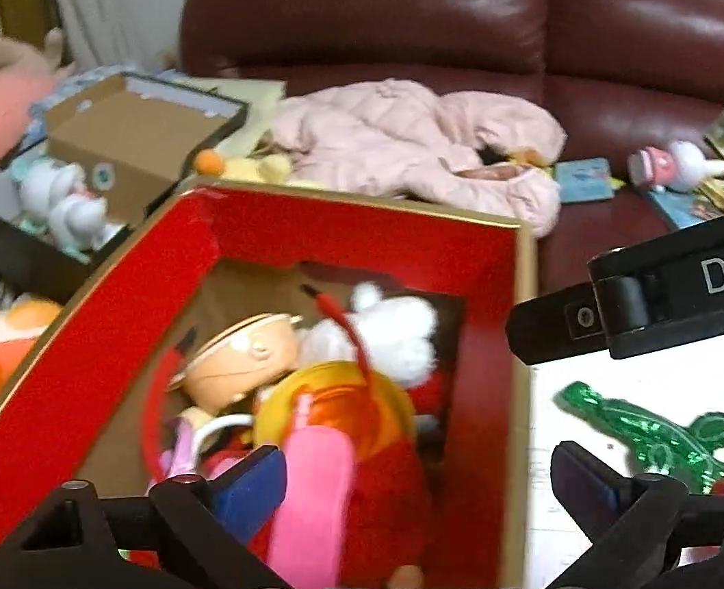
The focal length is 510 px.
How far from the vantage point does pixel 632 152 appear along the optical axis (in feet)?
3.01

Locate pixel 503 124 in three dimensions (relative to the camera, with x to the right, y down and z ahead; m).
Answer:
(0.270, -0.338, 0.943)

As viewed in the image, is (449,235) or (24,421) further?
(449,235)

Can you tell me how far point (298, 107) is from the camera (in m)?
0.90

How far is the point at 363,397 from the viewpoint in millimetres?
291

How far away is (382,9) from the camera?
1011mm

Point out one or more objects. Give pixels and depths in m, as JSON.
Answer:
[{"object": "flat pink plastic toy", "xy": [307, 505], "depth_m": 0.229}, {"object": "red-lined cardboard box", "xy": [331, 227], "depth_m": 0.371}]

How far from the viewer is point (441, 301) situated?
0.38m

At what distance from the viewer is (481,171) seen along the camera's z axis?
0.86m

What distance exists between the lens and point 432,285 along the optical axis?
15.02 inches

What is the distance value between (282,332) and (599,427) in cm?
30.9

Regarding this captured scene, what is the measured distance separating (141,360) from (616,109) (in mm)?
1013

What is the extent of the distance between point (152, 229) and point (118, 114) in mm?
656

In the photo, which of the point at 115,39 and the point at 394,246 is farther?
the point at 115,39

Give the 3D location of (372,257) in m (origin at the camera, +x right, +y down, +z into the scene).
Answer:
(0.008, -0.028, 0.380)

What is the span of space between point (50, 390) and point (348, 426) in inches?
7.00

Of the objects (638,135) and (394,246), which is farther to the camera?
(638,135)

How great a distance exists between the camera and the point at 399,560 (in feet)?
0.73
